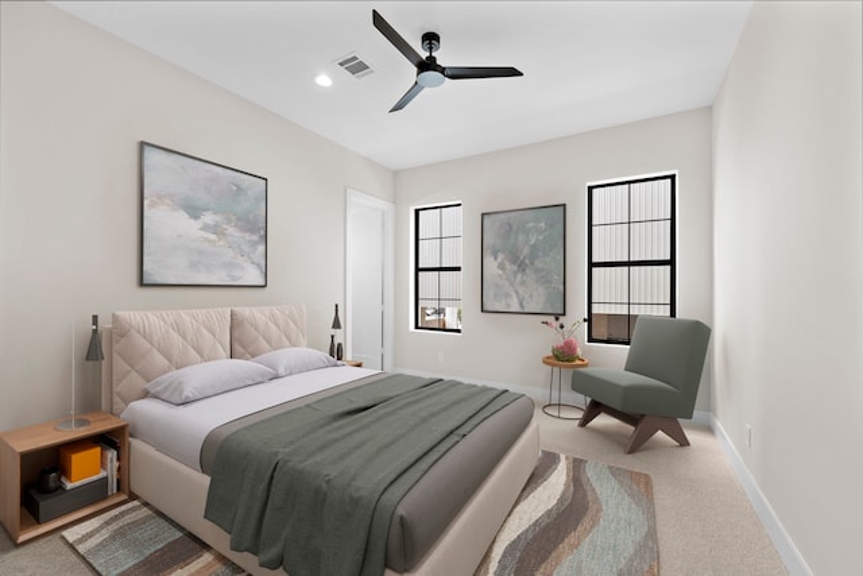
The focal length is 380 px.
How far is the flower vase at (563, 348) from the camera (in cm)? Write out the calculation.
Opposite edges: (551, 350), (579, 350)
Real size ≈ 27.8 cm
Size in the image = 579 - 551 = 28 px
Distance from the camera = focal length · real size / size in the image = 380 · 27.8 / 28 = 377.3 cm
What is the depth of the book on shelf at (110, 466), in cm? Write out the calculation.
Opposite edges: (106, 436), (109, 496)
Real size ≈ 34.0 cm
Size in the image = √((109 - 106)² + (496 - 436)²) = 60 px
Distance from the camera = focal length · real size / size in the image = 380 · 34.0 / 60 = 215.3 cm
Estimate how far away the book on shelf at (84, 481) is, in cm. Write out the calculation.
Opposite edges: (61, 483), (108, 475)
Real size ≈ 26.1 cm
Size in the image = √((108 - 61)² + (483 - 475)²) = 48 px
Distance from the camera = focal length · real size / size in the image = 380 · 26.1 / 48 = 206.6 cm
